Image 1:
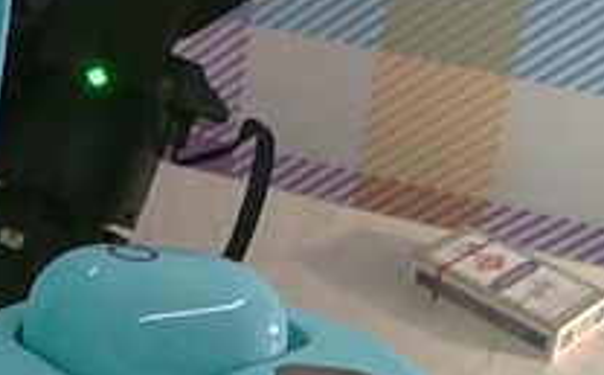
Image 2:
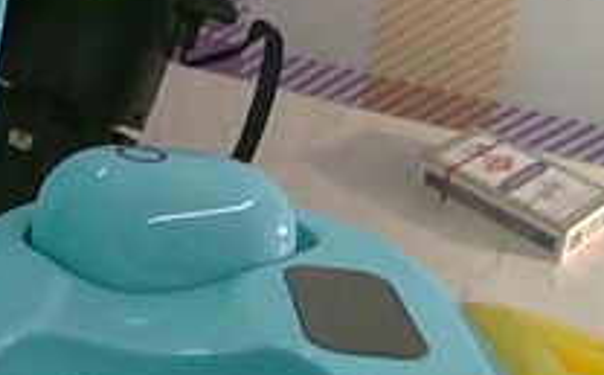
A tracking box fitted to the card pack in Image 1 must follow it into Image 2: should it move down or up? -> Up
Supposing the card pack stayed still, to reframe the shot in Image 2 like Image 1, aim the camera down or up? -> Up
